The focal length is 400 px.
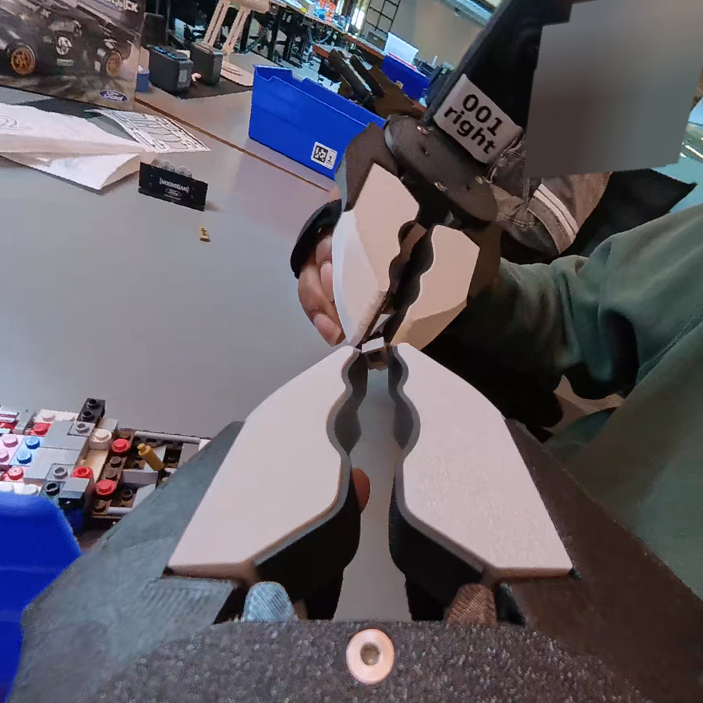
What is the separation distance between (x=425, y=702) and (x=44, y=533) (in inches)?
4.07

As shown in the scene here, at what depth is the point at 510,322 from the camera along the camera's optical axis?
1.222 ft

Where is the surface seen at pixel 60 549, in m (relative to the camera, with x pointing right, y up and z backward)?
(-0.075, -0.052, -0.105)

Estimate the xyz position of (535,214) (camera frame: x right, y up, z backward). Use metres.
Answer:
(0.407, 0.293, -0.866)

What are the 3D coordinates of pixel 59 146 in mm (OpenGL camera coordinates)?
(-272, 189, -413)

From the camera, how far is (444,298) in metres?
0.165

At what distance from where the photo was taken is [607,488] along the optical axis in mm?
260

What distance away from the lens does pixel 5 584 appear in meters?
0.109

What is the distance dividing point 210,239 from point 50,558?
14.40 inches

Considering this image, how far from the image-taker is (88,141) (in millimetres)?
432

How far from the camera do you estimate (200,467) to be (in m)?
0.081

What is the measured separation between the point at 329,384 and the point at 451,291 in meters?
0.087

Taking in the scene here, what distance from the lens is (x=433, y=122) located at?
0.734 ft

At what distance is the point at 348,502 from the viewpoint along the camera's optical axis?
0.073 meters

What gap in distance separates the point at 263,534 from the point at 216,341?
0.266m

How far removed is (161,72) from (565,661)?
0.915 m

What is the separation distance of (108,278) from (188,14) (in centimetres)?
457.7

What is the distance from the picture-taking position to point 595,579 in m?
0.056
